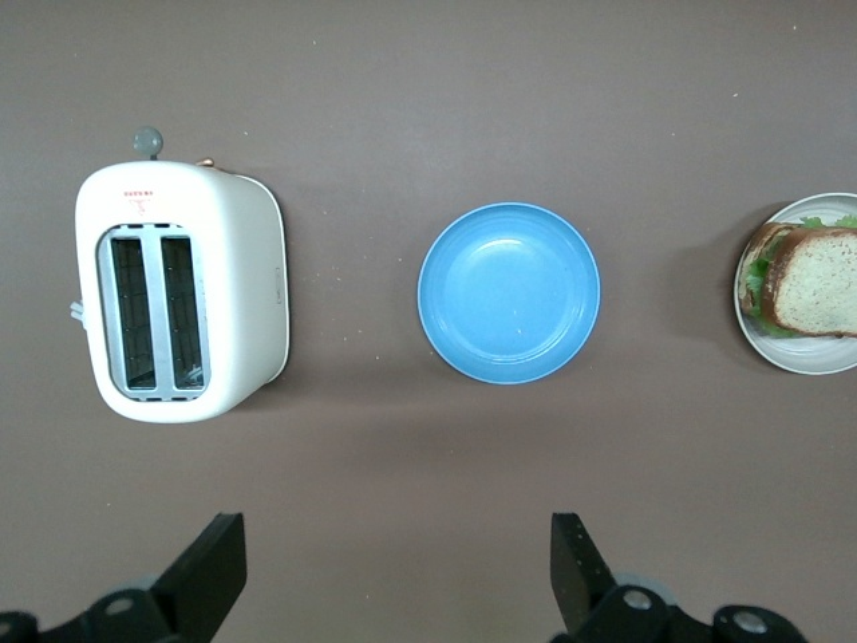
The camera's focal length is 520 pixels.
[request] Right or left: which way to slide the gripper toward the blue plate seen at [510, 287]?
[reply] right
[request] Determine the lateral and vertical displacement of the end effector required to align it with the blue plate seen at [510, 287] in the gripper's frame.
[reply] right 9.7 cm, then up 7.0 cm
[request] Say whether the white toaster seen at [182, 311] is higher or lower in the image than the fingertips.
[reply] higher
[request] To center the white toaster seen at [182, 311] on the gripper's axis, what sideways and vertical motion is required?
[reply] left 21.1 cm, then up 5.0 cm
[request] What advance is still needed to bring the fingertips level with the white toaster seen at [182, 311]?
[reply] about 29.7 cm
